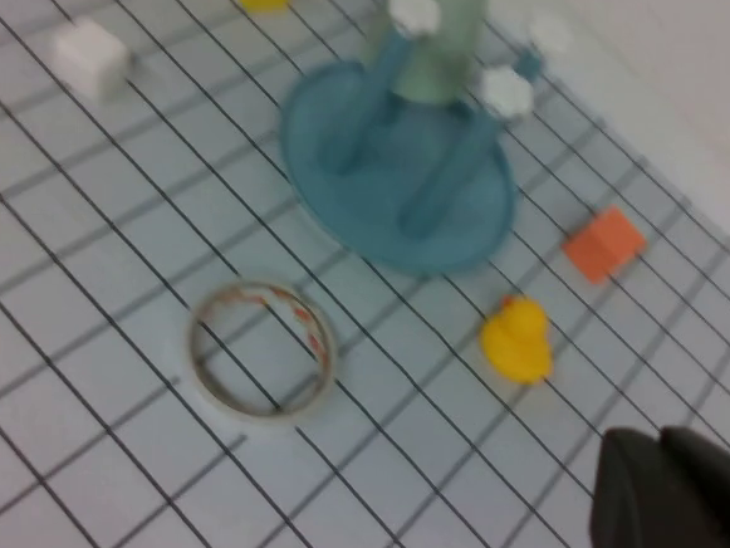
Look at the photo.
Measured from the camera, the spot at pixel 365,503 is 42.9 centimetres away.
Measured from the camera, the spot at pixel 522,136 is 63.1 centimetres away.
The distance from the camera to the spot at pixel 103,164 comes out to 47.1 centimetres.
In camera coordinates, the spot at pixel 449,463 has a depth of 46.2 centimetres.
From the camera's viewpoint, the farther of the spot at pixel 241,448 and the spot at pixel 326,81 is the spot at pixel 326,81.
